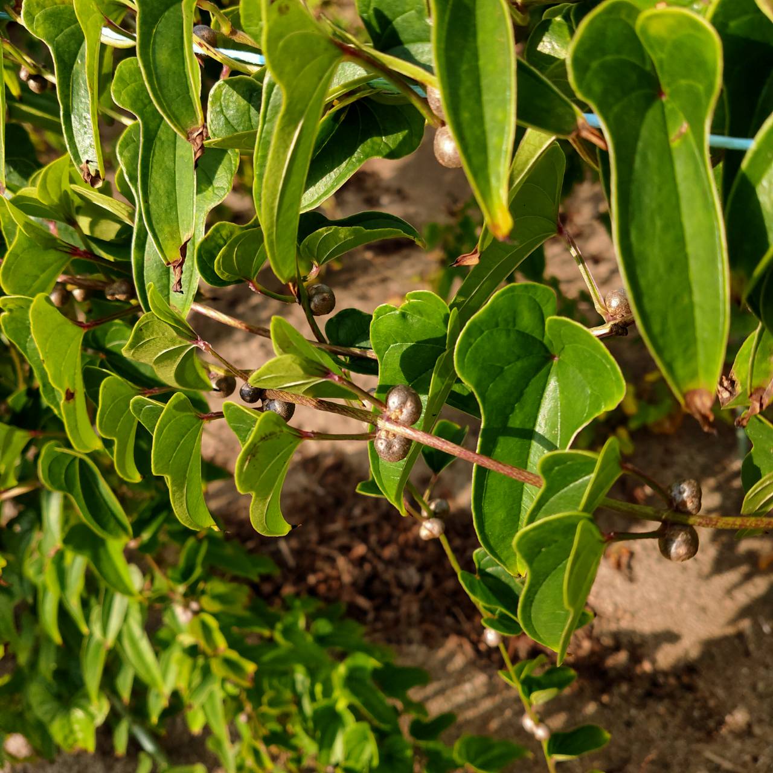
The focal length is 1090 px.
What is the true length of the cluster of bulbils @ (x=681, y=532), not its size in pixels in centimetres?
Around 2.2 cm.

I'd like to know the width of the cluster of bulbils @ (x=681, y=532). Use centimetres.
Around 0.9 cm.

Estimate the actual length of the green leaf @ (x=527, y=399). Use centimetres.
Around 7.5 cm.

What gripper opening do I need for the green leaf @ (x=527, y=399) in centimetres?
Around 4.2 cm.

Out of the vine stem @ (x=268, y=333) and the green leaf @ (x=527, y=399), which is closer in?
The green leaf.

